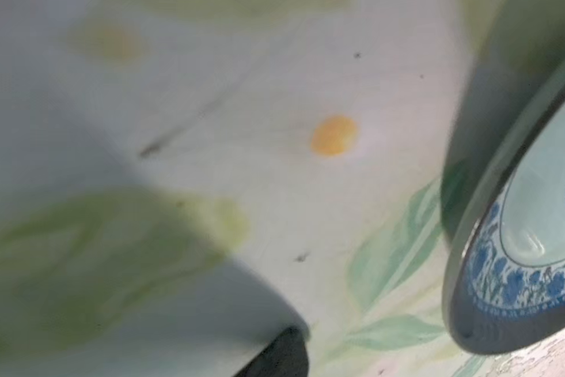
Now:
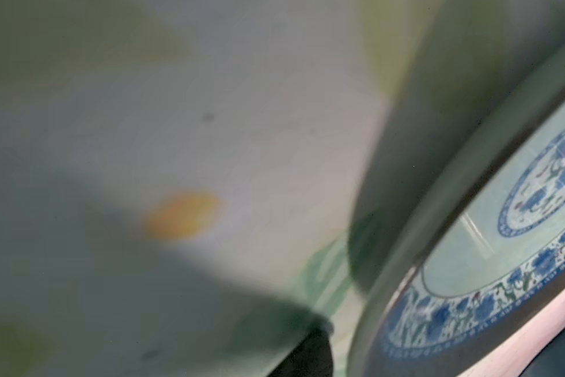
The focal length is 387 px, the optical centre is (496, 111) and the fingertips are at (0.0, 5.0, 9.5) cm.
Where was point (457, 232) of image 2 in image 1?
[526, 188]
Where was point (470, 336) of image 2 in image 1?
[543, 310]
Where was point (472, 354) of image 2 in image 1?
[546, 326]
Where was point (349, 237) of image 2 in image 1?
[442, 181]
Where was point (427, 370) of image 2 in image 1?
[508, 330]
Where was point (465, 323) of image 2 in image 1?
[538, 295]
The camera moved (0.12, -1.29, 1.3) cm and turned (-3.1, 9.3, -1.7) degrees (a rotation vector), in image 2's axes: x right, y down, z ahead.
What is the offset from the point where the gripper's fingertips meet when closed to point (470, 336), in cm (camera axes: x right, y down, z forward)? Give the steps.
Match in image 1: (543, 310)
Lens distortion: small
Without the rotation = (543, 310) rotated by (3.1, -9.3, 1.7) degrees = (474, 284)
Disparity in y = 284 − 336 = -52 px
Pixels from centre = 284 − 111 = 173 px
Depth = (focal length × move down − pixels from centre × move ahead) ÷ disparity = (387 × (-1.29) − 173 × 1.3) ÷ (-52) = (-499.23 − 224.9) ÷ (-52) = -724.13 ÷ (-52) = 13.9 cm
Right of the camera ≈ -0.9 cm
Down from the camera ≈ 7.5 cm
Offset = (right, down, depth) − fingertips = (-0.9, 7.5, 13.9) − (0.0, 5.0, 9.5) = (-0.9, 2.5, 4.4) cm
Between the fingers? no
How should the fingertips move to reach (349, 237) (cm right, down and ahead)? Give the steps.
Match in image 1: (442, 181)
Lens distortion: small
Without the rotation = (442, 181) rotated by (3.1, -9.3, 1.7) degrees = (375, 159)
Disparity in y = 159 − 237 = -78 px
Pixels from centre = 159 − 111 = 48 px
Depth = (focal length × move down − pixels from centre × move ahead) ÷ disparity = (387 × (-1.29) − 48 × 1.3) ÷ (-78) = (-499.23 − 62.4) ÷ (-78) = -561.63 ÷ (-78) = 7.2 cm
Right of the camera = (x − centre x) × depth ÷ focal length = (349 − 496) × 7.2 ÷ 387 = -2.7 cm
Down from the camera = (y − centre y) × depth ÷ focal length = (237 − 111) × 7.2 ÷ 387 = 2.3 cm
Offset = (right, down, depth) − fingertips = (-2.7, 2.3, 7.2) − (0.0, 5.0, 9.5) = (-2.7, -2.7, -2.3) cm
Between the fingers? no
